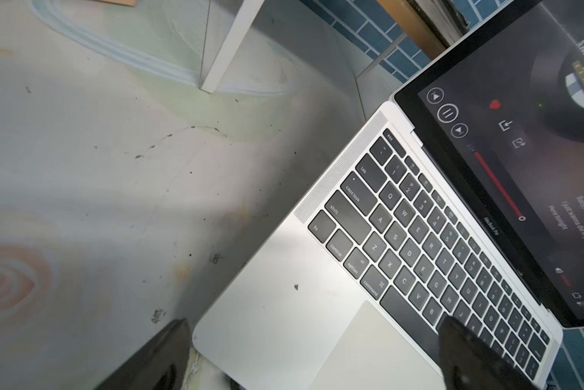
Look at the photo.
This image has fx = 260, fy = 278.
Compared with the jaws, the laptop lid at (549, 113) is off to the right.
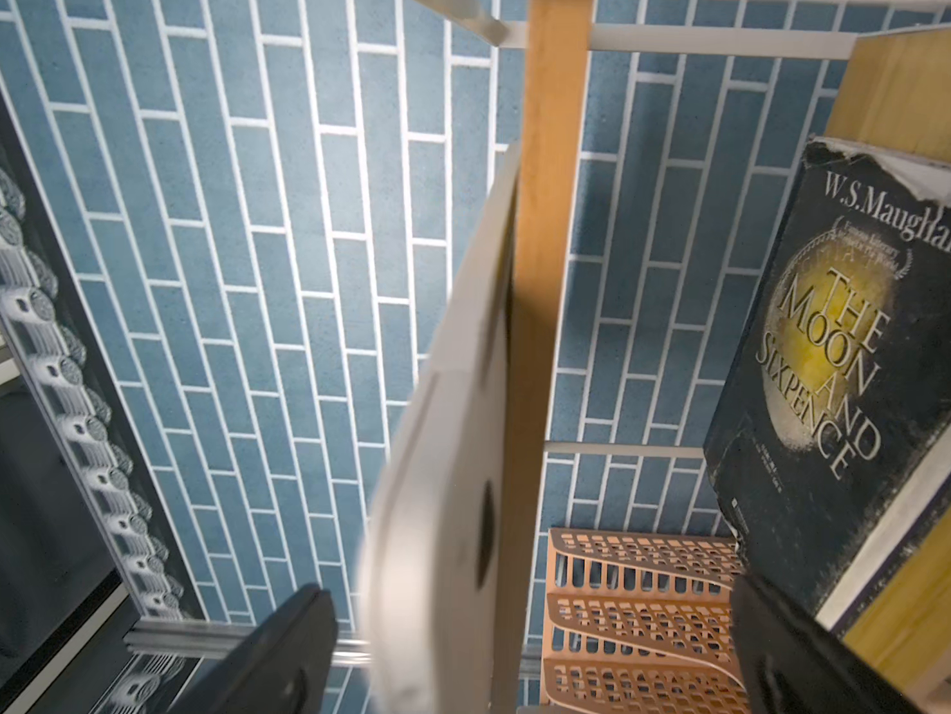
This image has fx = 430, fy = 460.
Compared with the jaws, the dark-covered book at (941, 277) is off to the right.
